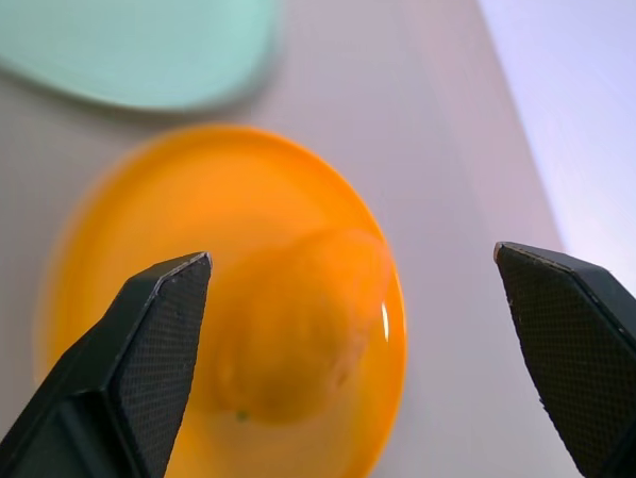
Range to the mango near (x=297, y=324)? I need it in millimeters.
~168mm
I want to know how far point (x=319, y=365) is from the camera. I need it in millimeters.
~171mm
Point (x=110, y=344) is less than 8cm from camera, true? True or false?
True
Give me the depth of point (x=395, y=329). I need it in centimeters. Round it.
~24cm
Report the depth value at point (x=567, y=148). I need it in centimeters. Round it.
~48cm
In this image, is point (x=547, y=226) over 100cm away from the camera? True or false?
False
